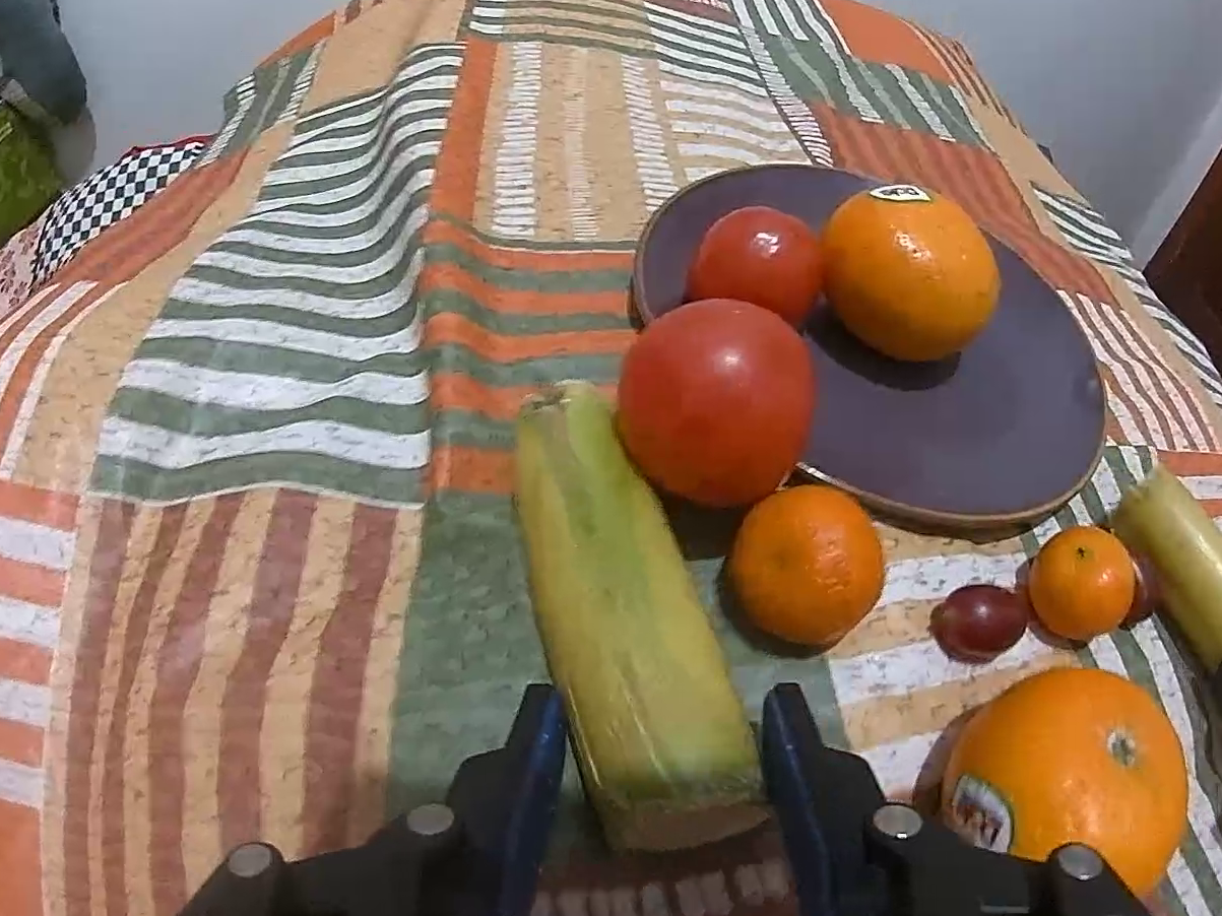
From the camera's view, does putting your hand on the left side of the large orange @ (910, 271) and pushing move the large orange @ (910, 271) toward the bigger tomato @ (713, 413)?
no
A tool is carried from the bigger tomato @ (713, 413) straight over to the large orange @ (910, 271). Does it head right or left in the picture?
right
If I flick the purple plate @ (983, 437) sideways toward whichever left-or-right border of the image is farthest, does it go right or left?
left
